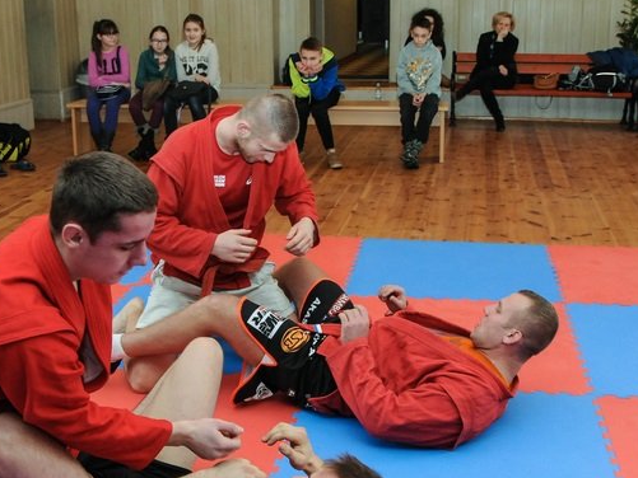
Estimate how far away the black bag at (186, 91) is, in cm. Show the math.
Opposite edges: (168, 90), (210, 93)
Real span ≈ 37.9 cm
Span in pixels = sqrt((210 - 168)^2 + (93 - 90)^2) = 42 px
Focal length ≈ 1000 px
Depth = focal length * real span / span in pixels = 1000 * 37.9 / 42 = 902.4 cm
